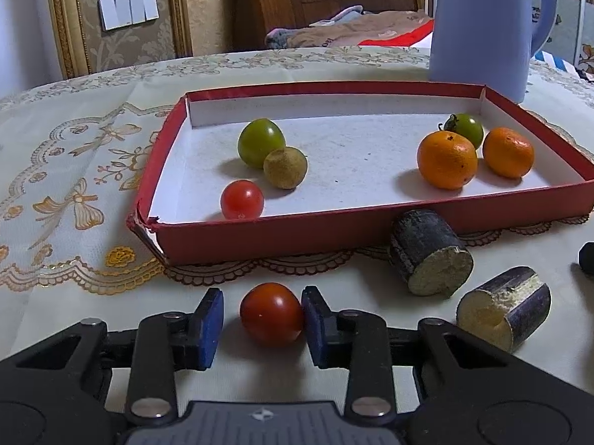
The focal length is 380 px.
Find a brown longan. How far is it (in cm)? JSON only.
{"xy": [285, 169], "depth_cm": 23.5}
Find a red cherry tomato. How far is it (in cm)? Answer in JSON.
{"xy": [241, 199], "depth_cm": 20.6}
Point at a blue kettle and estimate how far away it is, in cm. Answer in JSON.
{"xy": [485, 9], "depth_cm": 35.4}
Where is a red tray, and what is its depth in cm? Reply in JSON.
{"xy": [265, 231], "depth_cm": 17.8}
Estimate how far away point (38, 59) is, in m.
0.778
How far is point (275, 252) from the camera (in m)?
0.190
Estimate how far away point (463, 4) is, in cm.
36.9
